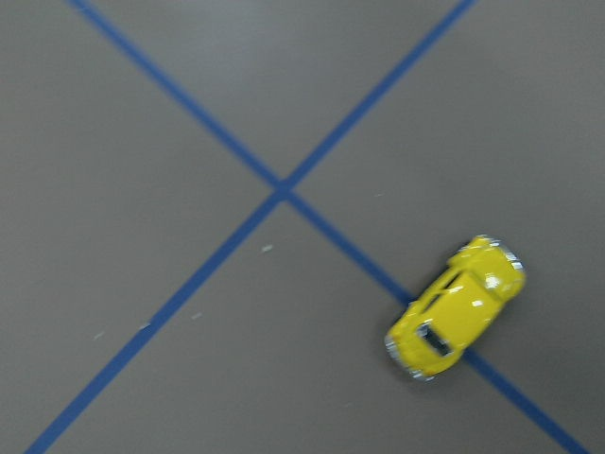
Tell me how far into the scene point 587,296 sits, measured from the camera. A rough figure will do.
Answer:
approximately 339 mm
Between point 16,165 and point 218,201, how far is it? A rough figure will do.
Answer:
approximately 155 mm
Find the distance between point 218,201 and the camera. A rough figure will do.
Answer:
approximately 336 mm
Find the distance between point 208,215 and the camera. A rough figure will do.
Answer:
approximately 333 mm
